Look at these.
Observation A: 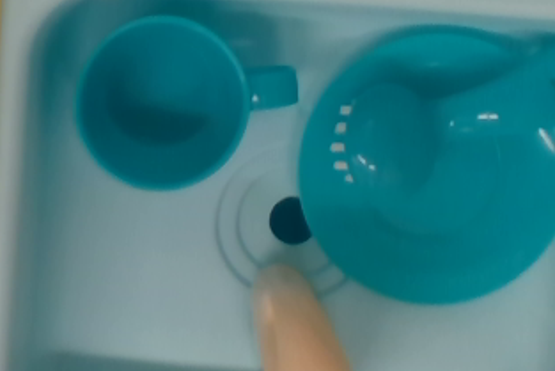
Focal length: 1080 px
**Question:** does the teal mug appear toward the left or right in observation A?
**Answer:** Left.

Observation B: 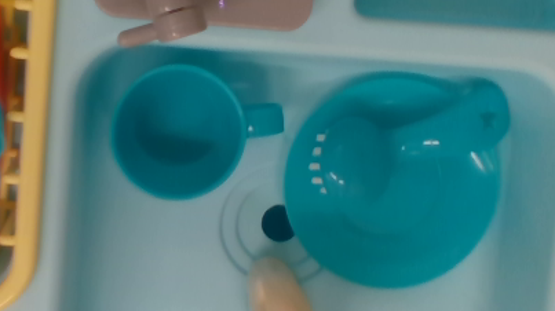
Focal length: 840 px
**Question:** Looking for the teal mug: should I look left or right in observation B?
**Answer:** Left.

